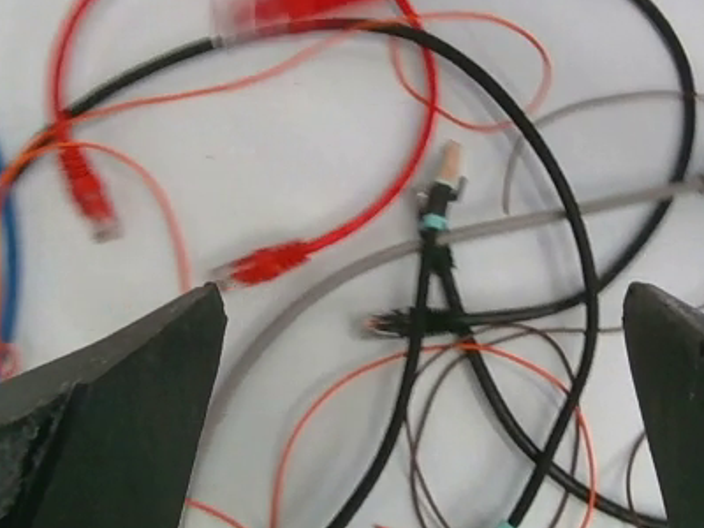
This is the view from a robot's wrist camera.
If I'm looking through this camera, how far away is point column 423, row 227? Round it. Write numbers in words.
Thirty-one centimetres.
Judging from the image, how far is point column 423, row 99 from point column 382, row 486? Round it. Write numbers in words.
Eighteen centimetres.
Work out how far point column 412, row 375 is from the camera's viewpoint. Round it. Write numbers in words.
Twenty-nine centimetres.
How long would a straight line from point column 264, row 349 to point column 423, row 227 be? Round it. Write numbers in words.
Nine centimetres.
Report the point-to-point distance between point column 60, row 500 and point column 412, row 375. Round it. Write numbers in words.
Twenty-one centimetres.
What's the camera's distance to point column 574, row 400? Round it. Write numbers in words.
Thirty centimetres.
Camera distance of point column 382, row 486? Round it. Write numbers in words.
Thirty centimetres.
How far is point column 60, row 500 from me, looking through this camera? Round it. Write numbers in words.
Nine centimetres.
